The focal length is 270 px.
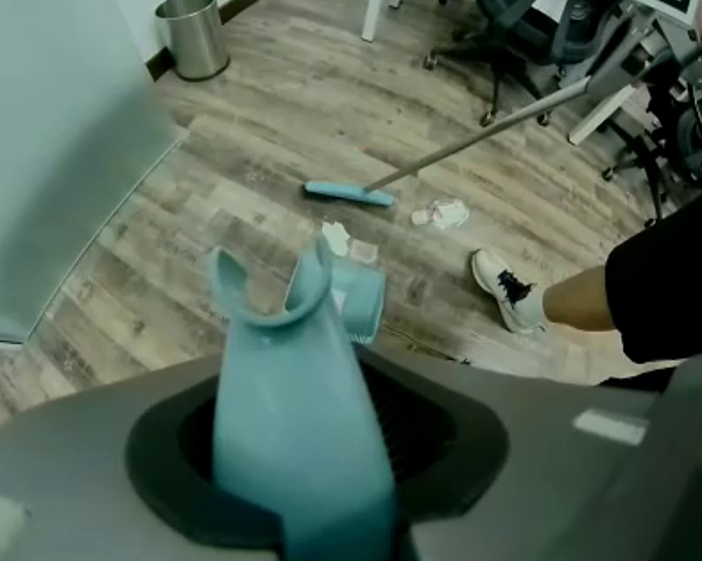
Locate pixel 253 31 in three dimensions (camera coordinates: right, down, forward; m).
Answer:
(-0.438, -1.158, 0.862)

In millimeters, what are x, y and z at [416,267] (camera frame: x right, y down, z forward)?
(188, -33, 784)

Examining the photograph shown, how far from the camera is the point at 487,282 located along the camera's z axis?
2.526 feet

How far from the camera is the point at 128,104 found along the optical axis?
0.459 metres

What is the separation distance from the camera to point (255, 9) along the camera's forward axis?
0.896 m

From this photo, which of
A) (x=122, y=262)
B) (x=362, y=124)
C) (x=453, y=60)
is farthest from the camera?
(x=453, y=60)

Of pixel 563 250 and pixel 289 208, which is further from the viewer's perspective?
pixel 563 250

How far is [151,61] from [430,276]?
4.330 feet

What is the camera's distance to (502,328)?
801 millimetres

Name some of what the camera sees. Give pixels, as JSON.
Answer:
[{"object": "teal grip", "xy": [294, 434]}]

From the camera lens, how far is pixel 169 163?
697mm

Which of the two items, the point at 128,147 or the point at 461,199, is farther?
the point at 461,199

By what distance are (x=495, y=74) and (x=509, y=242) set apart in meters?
0.762

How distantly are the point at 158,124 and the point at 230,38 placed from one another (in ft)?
2.263

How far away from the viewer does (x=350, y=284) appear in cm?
73.4

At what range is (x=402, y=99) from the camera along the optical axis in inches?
35.58

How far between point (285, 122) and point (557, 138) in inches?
50.27

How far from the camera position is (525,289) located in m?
0.693
